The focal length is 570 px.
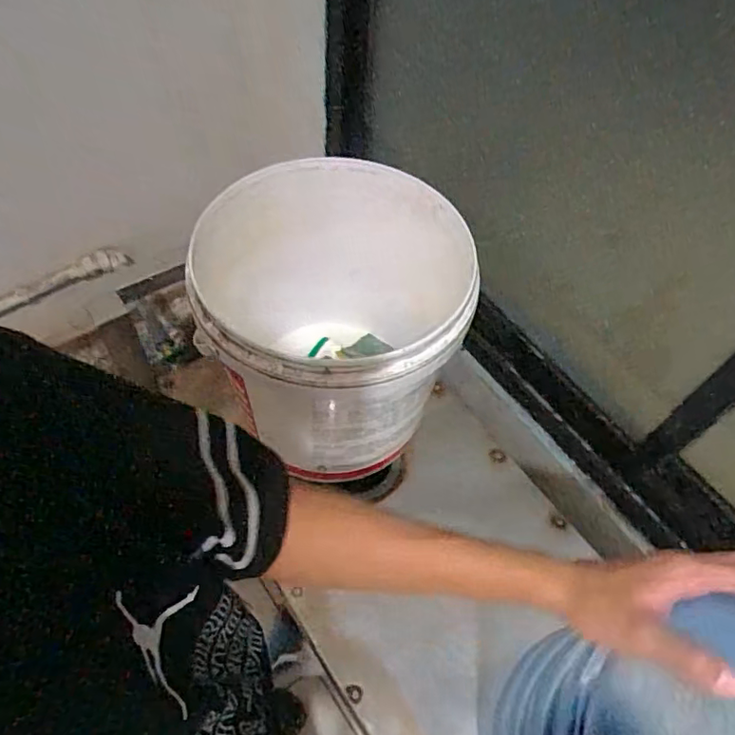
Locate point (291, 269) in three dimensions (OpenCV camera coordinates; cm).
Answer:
(-11.4, -14.6, 85.2)

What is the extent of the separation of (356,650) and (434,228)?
52.3cm

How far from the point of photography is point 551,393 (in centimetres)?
85.2

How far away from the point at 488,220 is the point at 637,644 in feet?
1.791

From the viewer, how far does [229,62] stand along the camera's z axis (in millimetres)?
943

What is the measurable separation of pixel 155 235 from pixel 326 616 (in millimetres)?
800

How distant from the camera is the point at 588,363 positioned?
77.6 cm

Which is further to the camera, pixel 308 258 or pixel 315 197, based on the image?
pixel 308 258

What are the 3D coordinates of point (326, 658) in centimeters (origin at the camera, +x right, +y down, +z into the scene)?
(-4.9, 34.5, 67.9)

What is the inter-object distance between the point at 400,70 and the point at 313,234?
0.800 feet

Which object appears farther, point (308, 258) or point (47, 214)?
point (47, 214)

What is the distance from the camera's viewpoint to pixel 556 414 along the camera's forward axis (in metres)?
0.858

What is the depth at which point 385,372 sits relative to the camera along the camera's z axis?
0.540 m

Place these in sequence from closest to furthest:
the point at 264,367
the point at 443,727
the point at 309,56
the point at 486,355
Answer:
the point at 264,367 → the point at 443,727 → the point at 309,56 → the point at 486,355

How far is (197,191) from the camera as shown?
1.049m

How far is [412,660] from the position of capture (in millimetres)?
680

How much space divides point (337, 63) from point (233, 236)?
0.280 metres

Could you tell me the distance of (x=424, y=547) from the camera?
409 mm

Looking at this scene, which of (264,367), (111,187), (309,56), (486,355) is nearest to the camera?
(264,367)

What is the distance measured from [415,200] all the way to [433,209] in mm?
24

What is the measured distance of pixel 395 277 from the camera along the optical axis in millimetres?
824

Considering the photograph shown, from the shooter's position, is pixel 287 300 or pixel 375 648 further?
pixel 287 300

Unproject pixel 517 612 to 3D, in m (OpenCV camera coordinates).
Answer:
(0.179, 0.293, 0.686)
